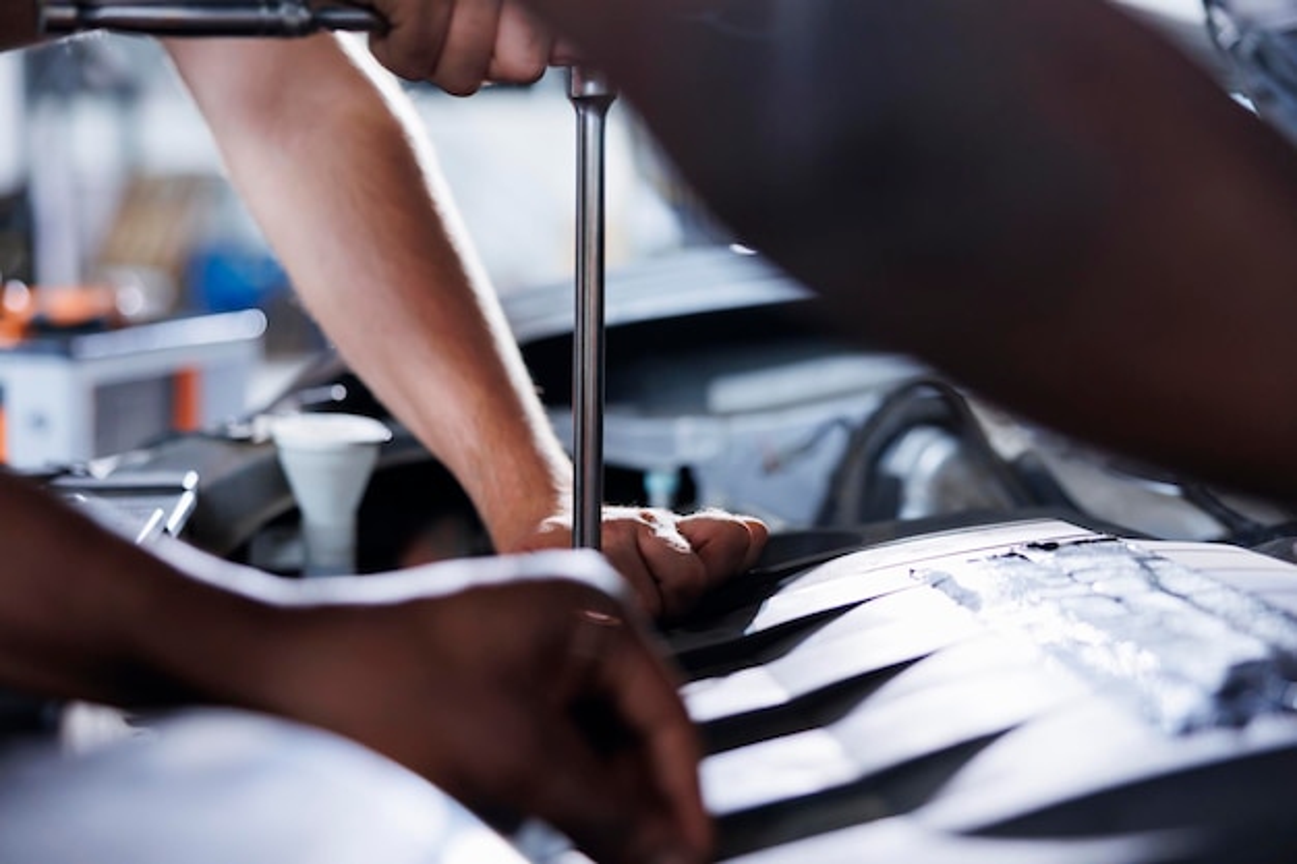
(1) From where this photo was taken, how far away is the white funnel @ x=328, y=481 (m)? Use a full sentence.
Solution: The range from the camera to the white funnel @ x=328, y=481 is 1.87 metres.
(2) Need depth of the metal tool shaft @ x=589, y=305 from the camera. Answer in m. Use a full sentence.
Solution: The camera is separated from the metal tool shaft @ x=589, y=305 by 1.51 metres.
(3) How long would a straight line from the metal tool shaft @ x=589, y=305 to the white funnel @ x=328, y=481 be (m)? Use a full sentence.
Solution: A string stretched from the metal tool shaft @ x=589, y=305 to the white funnel @ x=328, y=481 would measure 0.42 metres.
